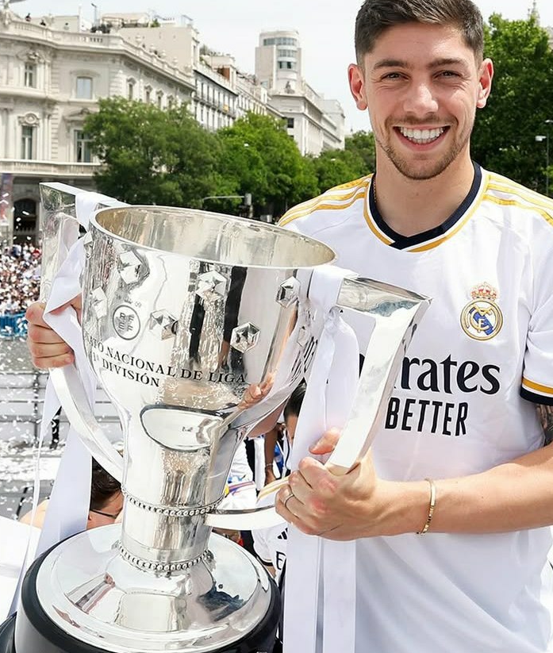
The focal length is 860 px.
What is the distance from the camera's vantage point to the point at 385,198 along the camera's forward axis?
1632mm

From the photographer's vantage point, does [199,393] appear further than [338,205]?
No

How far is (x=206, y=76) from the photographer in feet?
253

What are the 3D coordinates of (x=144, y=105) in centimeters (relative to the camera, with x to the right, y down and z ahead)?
(-767, -1279, 4978)

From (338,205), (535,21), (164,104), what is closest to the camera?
(338,205)

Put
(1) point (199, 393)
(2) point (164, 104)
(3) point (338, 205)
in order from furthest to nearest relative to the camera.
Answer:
(2) point (164, 104) > (3) point (338, 205) > (1) point (199, 393)

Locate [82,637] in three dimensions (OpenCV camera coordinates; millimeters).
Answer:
(-246, 395, 1096)

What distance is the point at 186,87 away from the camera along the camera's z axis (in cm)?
7003

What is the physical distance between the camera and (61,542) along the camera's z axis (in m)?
1.32

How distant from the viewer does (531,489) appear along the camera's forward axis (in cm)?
135

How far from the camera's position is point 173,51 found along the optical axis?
2847 inches

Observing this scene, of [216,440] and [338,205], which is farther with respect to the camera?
[338,205]

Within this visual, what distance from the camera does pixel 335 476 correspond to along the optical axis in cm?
106

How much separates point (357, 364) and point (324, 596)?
1.38ft

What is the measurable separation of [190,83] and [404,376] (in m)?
72.9

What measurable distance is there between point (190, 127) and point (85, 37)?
1235 centimetres

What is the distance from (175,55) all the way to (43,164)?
23.3 m

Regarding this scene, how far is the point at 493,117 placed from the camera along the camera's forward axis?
5196 centimetres

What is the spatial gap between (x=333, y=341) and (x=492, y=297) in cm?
46

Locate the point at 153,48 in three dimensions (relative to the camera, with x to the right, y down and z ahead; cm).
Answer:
(-1027, -2330, 7179)

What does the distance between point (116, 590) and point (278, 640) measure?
0.27 meters

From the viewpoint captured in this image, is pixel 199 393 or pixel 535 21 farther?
pixel 535 21

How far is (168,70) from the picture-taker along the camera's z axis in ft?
215
